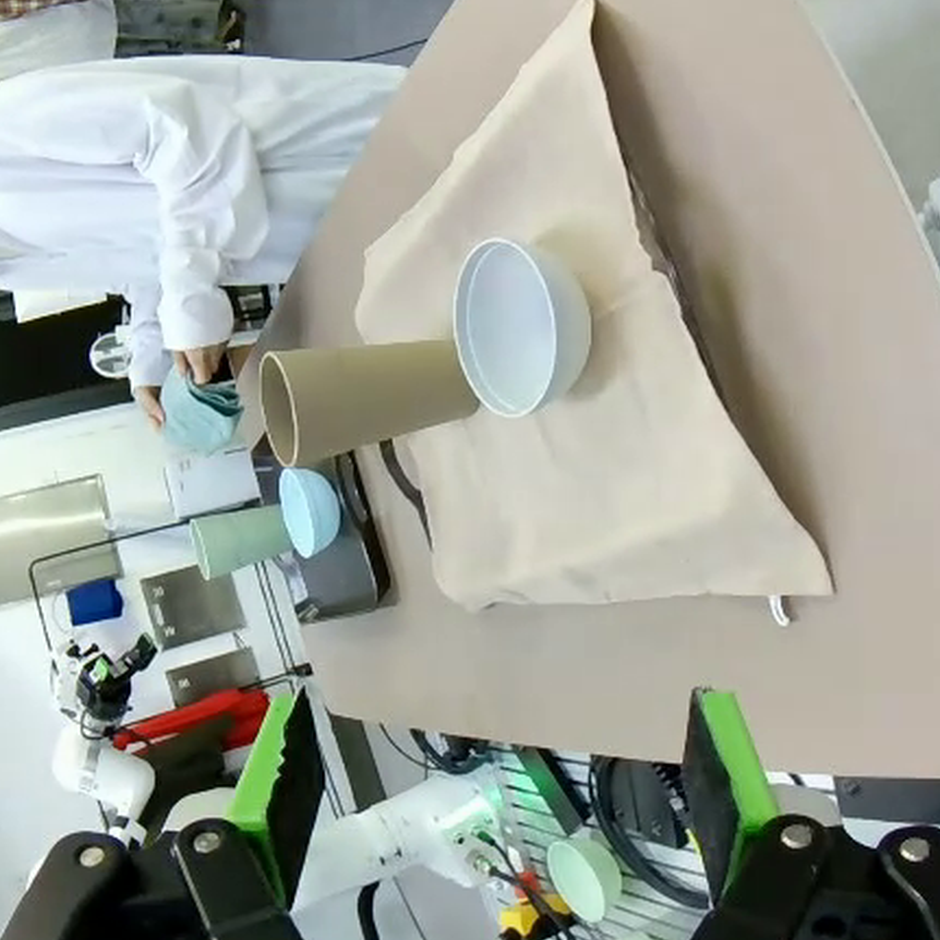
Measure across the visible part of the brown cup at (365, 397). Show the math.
True span: about 7.1 cm
Edges: (351, 347), (378, 439)
Span in pixels = sqrt((378 - 351)^2 + (439 - 347)^2) = 96 px
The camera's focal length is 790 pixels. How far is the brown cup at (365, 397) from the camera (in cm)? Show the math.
Distance = focal length * true span / span in pixels = 790 * 7.1 / 96 = 58.4 cm
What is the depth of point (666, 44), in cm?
38.7
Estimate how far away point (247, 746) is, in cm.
420.5
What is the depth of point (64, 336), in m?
4.314
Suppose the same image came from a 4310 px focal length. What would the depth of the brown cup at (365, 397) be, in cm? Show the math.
Distance = focal length * true span / span in pixels = 4310 * 7.1 / 96 = 318.8 cm
